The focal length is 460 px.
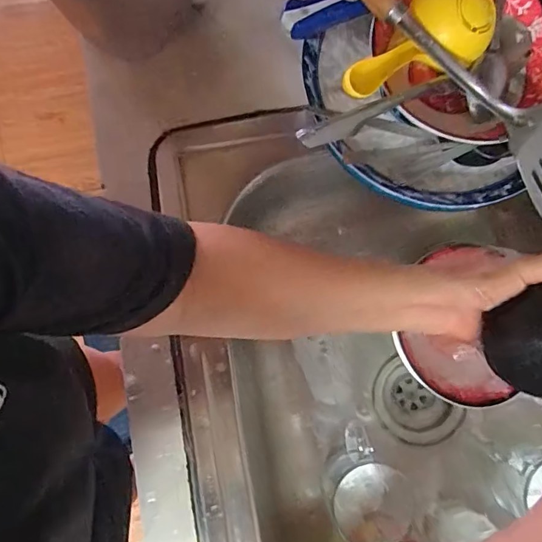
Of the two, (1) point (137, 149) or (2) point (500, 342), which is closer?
(2) point (500, 342)

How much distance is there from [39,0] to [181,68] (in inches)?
57.26

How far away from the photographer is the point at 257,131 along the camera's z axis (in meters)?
0.453

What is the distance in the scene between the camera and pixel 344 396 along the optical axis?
545 mm

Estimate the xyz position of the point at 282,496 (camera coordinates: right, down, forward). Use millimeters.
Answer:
(12, 240, 490)

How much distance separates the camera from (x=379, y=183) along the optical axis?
15.32 inches

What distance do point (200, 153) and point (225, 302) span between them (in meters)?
0.194

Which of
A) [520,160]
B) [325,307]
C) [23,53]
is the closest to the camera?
[325,307]

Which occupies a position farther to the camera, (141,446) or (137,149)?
(137,149)

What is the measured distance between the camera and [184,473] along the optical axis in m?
0.399

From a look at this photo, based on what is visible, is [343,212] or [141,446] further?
[343,212]

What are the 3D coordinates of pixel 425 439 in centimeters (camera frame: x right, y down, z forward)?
(18.6, 20.3, 54.9)

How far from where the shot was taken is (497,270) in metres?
0.357

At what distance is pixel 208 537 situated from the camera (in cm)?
39.0

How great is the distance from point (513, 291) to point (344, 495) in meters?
0.299

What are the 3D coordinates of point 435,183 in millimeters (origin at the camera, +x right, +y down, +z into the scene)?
(149, -79, 407)

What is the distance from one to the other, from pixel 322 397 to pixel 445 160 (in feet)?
0.988

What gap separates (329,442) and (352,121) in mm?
381

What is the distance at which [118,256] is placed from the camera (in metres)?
0.263

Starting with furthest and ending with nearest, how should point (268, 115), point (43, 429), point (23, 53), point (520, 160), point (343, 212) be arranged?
point (23, 53), point (343, 212), point (268, 115), point (520, 160), point (43, 429)

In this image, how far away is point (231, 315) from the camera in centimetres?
33.1

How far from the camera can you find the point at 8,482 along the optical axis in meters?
0.252

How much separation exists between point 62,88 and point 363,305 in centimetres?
134.6
